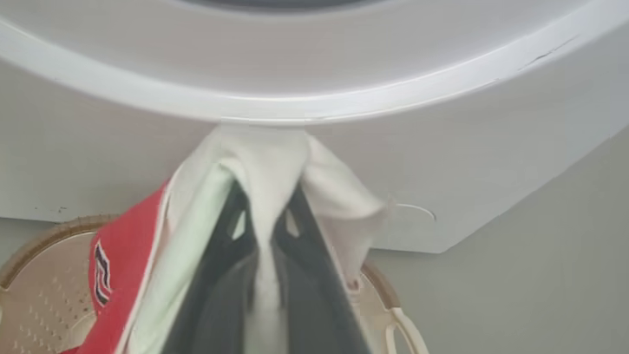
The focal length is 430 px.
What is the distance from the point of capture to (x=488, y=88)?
0.29 m

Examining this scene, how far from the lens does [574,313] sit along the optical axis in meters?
0.59

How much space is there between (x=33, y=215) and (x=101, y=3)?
276mm

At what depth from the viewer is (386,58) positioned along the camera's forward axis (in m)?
0.29

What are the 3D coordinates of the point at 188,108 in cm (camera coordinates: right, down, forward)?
(-8.9, -4.8, 29.4)

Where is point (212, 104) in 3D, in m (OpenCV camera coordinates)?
(-0.073, -0.051, 0.299)

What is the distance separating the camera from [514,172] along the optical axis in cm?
39.0

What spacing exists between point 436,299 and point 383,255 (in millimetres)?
81

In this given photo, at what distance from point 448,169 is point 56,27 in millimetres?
314

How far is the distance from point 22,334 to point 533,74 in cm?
40.9

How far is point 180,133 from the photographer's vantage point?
31.0 centimetres

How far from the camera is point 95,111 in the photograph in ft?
0.93

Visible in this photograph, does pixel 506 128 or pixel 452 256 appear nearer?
pixel 506 128

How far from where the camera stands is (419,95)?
301 millimetres

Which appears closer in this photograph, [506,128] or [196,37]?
[196,37]

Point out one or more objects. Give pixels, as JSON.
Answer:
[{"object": "clothes", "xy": [129, 283]}]

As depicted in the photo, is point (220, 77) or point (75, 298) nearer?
point (220, 77)

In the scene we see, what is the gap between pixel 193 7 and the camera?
0.24m
